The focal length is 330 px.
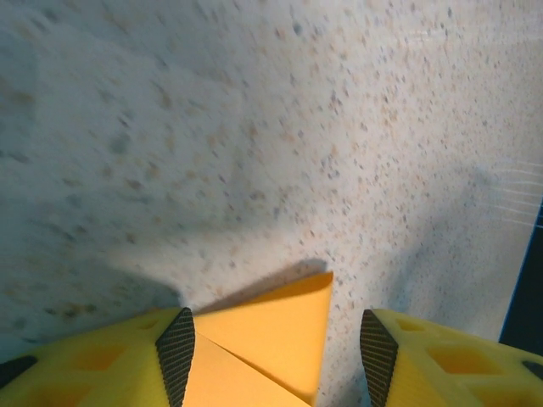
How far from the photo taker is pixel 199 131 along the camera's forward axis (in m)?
0.09

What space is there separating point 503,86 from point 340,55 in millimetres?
207

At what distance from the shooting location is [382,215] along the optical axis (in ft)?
0.54

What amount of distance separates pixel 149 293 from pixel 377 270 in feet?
0.41

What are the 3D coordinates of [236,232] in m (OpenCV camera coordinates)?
(-0.011, 0.009, 0.101)

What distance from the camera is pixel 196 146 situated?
85mm

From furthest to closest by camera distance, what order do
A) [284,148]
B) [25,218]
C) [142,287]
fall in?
[284,148] → [142,287] → [25,218]

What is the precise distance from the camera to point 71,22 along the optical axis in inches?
2.42

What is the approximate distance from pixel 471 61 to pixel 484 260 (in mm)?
233

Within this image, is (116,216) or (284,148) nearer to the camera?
(116,216)

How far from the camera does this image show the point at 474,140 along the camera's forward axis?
233mm

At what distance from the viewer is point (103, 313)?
7.9cm

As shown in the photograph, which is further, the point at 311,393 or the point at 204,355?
the point at 311,393

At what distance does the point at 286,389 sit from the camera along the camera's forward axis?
13.2cm

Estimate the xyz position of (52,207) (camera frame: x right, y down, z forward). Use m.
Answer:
(-0.044, 0.001, 0.066)

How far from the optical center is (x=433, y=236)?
219 mm
